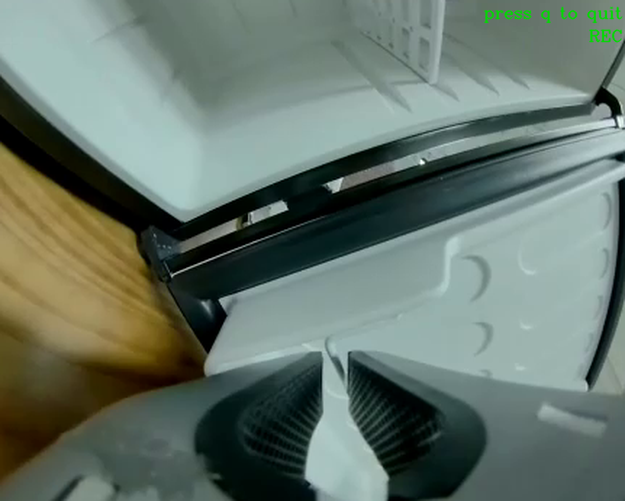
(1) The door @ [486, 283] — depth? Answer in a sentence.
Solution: That's 12.9 cm.
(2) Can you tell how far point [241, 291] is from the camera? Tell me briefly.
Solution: Around 14.1 cm.
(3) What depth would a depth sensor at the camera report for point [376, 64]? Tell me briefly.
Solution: Estimated at 15.2 cm.
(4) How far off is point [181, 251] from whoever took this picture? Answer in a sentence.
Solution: Point [181, 251] sits about 15.0 cm away.
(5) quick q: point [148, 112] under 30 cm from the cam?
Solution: yes
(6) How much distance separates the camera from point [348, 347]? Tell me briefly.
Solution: Looks like 15.3 cm.
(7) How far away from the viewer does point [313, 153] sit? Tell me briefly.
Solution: Roughly 13.4 cm from the viewpoint.
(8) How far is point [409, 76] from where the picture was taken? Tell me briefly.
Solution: About 13.6 cm from the camera.
